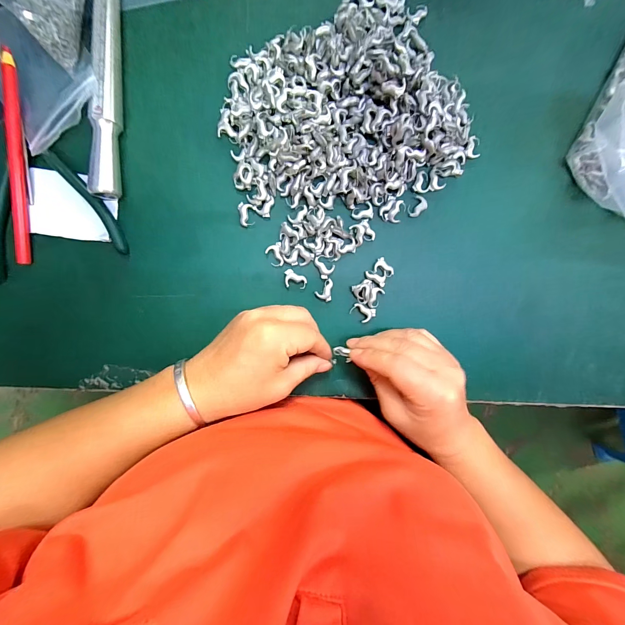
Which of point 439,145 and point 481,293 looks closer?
point 439,145

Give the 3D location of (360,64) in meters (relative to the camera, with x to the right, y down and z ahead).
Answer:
(0.041, -0.209, 0.258)

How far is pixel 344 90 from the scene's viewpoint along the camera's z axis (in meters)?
0.268

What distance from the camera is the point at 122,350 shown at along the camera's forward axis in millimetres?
288

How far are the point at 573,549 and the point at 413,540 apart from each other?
0.183 meters

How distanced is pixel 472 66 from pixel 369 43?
10.7cm

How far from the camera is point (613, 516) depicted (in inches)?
41.54

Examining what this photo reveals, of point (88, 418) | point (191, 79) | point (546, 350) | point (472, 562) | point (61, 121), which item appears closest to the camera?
point (472, 562)

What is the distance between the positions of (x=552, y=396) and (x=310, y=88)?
37.5 cm

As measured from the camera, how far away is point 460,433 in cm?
24.8

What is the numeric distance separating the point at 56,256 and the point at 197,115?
17.8 cm

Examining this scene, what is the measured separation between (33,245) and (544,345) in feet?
1.615

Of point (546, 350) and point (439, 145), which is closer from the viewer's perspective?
point (439, 145)

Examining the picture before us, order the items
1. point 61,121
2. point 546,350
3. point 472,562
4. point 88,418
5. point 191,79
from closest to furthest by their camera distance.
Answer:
point 472,562 < point 88,418 < point 61,121 < point 191,79 < point 546,350

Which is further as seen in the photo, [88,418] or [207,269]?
[207,269]

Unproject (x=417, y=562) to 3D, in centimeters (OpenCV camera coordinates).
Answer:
(5.5, 13.1, 16.1)

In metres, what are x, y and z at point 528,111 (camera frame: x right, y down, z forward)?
(0.210, -0.195, 0.297)

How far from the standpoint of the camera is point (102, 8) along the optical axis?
24.4 cm

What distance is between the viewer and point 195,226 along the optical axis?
28.0cm

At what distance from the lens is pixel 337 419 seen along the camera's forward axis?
27.0 cm

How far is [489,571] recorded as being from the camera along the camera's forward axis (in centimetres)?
16.0

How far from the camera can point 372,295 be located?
0.949ft

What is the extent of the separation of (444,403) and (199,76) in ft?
1.117
